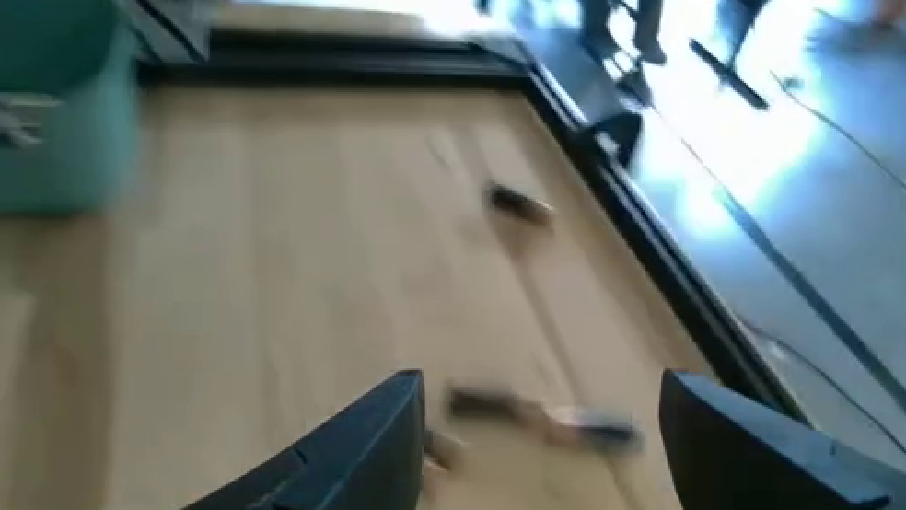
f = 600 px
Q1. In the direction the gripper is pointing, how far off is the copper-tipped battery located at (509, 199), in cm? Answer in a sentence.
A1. The gripper's remaining advance to be level with the copper-tipped battery located at (509, 199) is 32.9 cm.

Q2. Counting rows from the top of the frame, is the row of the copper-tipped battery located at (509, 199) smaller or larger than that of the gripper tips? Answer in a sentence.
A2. The row number is smaller for the copper-tipped battery located at (509, 199).

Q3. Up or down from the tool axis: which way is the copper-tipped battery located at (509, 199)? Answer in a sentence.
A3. In gripper coordinates, pointing straight at the copper-tipped battery located at (509, 199) requires the gripper to move down.

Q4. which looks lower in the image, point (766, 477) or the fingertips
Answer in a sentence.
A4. In the image, point (766, 477) appears lower than the fingertips.

